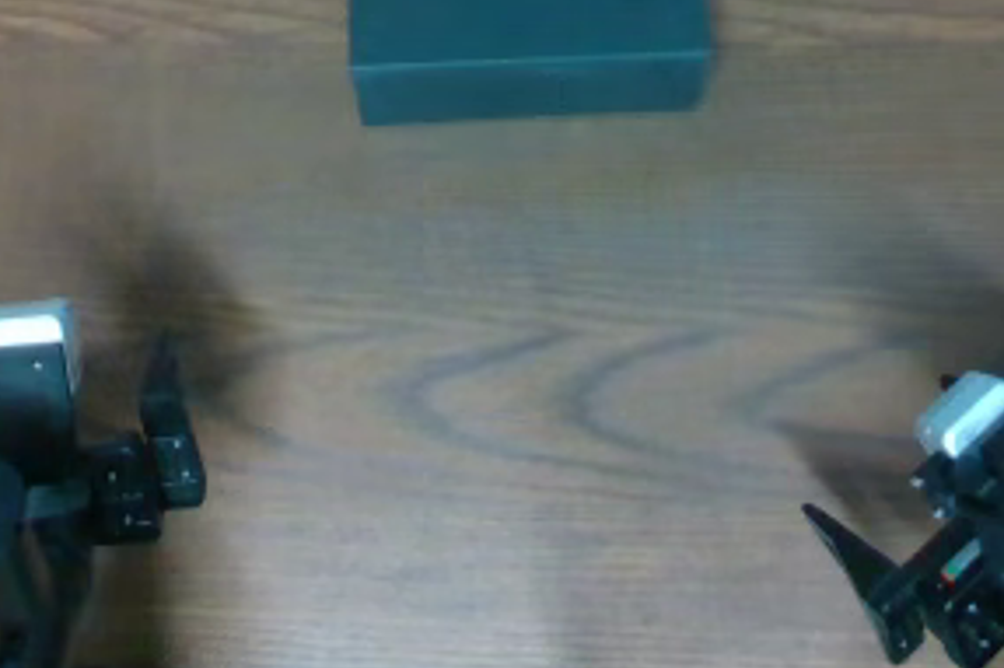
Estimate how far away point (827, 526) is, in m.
0.757
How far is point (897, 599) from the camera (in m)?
0.704
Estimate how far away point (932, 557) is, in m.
0.706
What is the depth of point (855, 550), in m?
0.732
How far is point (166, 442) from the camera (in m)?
0.741
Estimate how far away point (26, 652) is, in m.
0.641
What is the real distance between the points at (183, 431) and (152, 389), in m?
0.024
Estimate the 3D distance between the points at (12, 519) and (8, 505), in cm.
0.7
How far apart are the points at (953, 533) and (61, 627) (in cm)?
38.7
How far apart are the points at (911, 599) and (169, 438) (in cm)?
34.5
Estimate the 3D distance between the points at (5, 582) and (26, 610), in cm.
2.3
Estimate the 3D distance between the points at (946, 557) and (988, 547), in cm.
1.9
